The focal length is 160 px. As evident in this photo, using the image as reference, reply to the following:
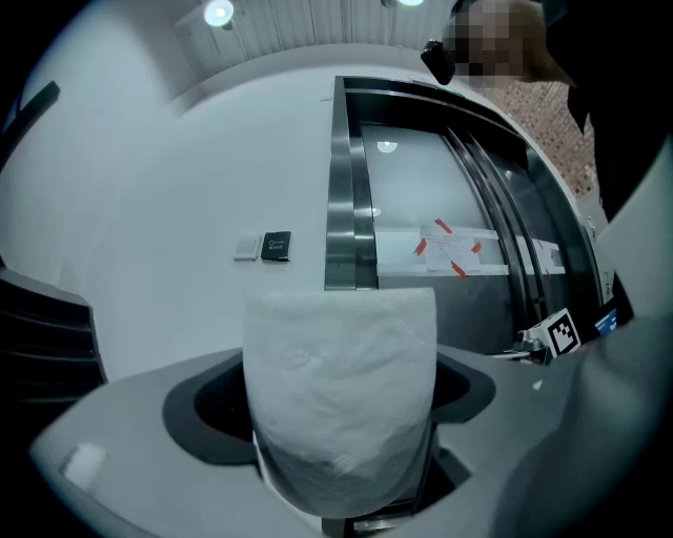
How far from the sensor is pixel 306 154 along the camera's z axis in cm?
57.8

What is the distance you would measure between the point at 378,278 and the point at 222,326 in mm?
554

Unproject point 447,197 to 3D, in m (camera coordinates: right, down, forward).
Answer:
(0.595, -0.382, 0.710)

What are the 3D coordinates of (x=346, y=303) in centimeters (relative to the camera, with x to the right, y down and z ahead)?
(0.5, 1.8, 7.7)

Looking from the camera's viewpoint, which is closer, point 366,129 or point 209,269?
point 209,269

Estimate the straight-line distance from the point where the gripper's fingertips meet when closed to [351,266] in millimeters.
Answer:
282

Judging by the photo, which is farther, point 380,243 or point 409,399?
point 380,243

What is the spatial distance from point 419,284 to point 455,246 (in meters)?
0.275

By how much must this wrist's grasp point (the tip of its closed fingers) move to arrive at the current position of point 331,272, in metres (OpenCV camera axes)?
(-0.020, -0.041, 0.272)

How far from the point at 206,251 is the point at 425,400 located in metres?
0.660

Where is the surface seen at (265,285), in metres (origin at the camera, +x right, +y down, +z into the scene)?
(-0.202, 0.050, 0.426)

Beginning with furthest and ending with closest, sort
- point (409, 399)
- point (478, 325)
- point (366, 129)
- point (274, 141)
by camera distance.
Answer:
1. point (366, 129)
2. point (274, 141)
3. point (478, 325)
4. point (409, 399)

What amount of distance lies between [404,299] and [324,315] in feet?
0.135

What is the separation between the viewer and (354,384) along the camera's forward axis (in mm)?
68

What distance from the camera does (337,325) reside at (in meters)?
0.074

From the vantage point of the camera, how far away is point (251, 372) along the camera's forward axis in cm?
6.9

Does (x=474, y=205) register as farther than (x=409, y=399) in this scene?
Yes

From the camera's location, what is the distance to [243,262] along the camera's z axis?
45.0 cm

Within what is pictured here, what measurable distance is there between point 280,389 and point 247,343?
0.097 ft

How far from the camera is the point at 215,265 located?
451 mm

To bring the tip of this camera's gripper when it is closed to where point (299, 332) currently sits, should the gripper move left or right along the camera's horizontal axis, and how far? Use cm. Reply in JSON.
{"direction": "left", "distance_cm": 2.6}

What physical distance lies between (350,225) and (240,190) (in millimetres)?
478

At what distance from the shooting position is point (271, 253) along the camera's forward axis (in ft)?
1.447

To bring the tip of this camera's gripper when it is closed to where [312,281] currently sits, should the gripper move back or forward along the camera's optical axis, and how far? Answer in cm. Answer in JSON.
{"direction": "forward", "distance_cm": 31.3}

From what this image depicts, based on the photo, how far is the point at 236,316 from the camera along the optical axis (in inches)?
15.80

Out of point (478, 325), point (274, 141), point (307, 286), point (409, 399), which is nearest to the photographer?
point (409, 399)

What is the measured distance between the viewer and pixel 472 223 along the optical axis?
0.657 meters
